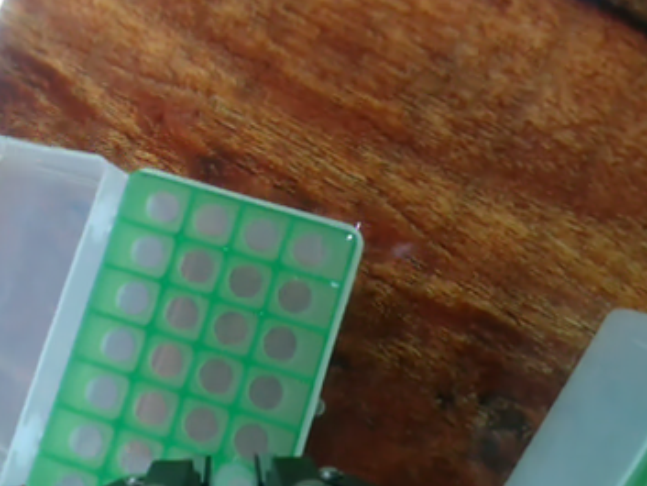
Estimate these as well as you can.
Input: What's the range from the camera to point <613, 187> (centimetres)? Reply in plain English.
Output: Measured from the camera, point <613, 187> is 40.5 centimetres away.
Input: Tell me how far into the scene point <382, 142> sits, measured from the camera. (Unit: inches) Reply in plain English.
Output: Measured from the camera, point <382, 142> is 16.2 inches away.
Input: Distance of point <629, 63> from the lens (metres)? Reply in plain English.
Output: Relative to the camera, point <629, 63> sits at a depth of 0.404 metres.
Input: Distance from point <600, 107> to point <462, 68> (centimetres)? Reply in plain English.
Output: Straight-line distance, point <462, 68> to point <600, 107>: 6.6 centimetres.
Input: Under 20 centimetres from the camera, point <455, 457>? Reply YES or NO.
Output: NO
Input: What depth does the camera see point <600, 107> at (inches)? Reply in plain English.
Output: Point <600, 107> appears at a camera distance of 15.9 inches.
